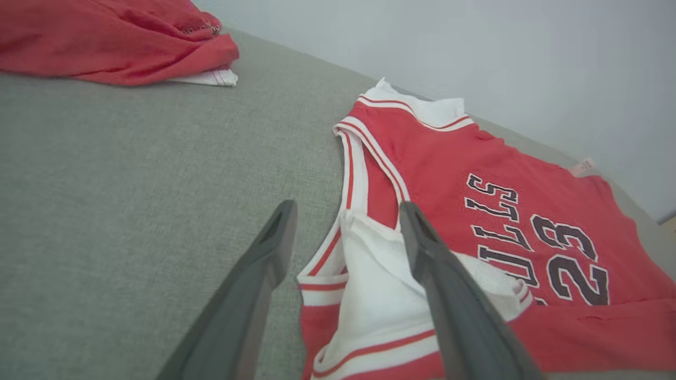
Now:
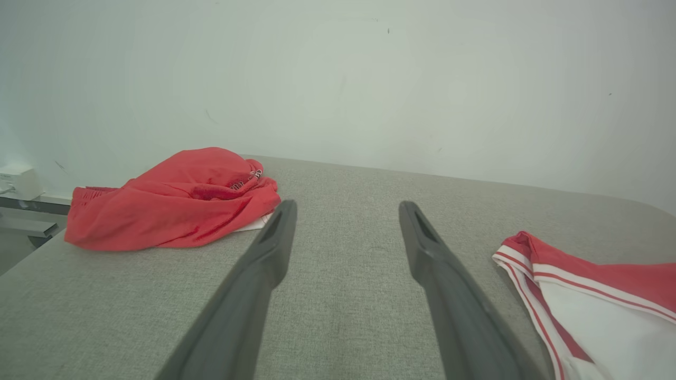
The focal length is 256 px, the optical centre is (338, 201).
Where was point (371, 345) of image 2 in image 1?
[322, 211]
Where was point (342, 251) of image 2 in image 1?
[304, 126]
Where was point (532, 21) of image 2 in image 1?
out of view
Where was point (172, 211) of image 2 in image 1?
[94, 31]
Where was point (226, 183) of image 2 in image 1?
[172, 23]
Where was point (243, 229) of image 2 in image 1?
[187, 80]
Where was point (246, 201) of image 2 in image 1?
[195, 46]
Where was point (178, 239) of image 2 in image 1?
[102, 72]
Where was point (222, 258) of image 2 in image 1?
[158, 103]
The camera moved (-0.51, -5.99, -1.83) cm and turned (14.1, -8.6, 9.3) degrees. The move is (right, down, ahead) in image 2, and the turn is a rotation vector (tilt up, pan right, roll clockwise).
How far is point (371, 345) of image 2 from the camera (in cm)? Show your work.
Same point in image 1: (322, 211)
Lens distortion: small
With the camera's turn undone = (322, 211) rotated by (-14.1, 8.6, -9.3) degrees = (368, 275)
Parallax in y = 275 - 345 = -70 px
Pixels from centre = 275 - 201 = 74 px
Depth = (focal length * move down - pixels from centre * move ahead) / parallax = (256 * (-5.99) - 74 * (-1.83)) / (-70) = (-1533.44 - (-135.42)) / (-70) = -1398.02 / (-70) = 20.0 cm
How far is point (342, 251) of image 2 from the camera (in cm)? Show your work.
Same point in image 1: (304, 126)
Lens distortion: small
With the camera's turn undone = (304, 126) rotated by (-14.1, 8.6, -9.3) degrees = (337, 194)
Parallax in y = 194 - 251 = -57 px
Pixels from centre = 194 - 201 = -7 px
Depth = (focal length * move down - pixels from centre * move ahead) / parallax = (256 * (-5.99) - (-7) * (-1.83)) / (-57) = (-1533.44 - 12.81) / (-57) = -1546.25 / (-57) = 27.1 cm
